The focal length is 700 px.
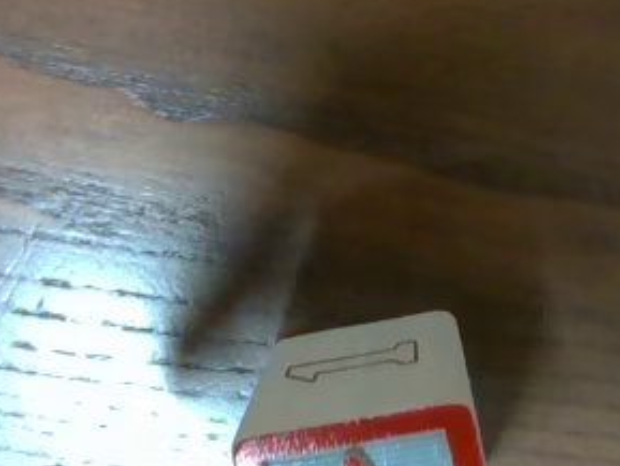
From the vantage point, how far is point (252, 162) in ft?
0.346

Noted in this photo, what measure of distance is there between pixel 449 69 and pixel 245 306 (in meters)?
0.048

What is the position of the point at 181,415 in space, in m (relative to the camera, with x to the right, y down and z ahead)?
(-0.021, 0.031, 0.117)

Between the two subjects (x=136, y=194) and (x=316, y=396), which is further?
(x=136, y=194)

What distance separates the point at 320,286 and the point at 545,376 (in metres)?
0.039

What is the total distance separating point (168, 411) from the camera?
118 millimetres

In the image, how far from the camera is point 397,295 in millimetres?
108

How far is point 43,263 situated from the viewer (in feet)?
0.373

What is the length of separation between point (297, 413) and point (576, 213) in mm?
51

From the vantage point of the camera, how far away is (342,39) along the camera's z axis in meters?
0.100

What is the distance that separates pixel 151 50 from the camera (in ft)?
0.339

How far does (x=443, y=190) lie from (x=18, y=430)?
3.27 inches

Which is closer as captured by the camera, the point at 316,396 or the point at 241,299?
the point at 316,396

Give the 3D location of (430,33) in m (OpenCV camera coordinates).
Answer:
(0.017, -0.028, 0.098)

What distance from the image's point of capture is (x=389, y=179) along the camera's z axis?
0.340 ft

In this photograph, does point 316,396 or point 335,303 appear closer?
point 316,396

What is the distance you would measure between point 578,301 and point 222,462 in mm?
65

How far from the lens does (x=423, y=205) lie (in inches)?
4.09

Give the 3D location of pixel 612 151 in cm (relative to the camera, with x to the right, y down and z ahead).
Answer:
(4.4, -1.2, 9.9)

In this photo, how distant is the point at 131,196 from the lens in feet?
0.358

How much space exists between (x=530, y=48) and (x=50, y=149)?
72 mm
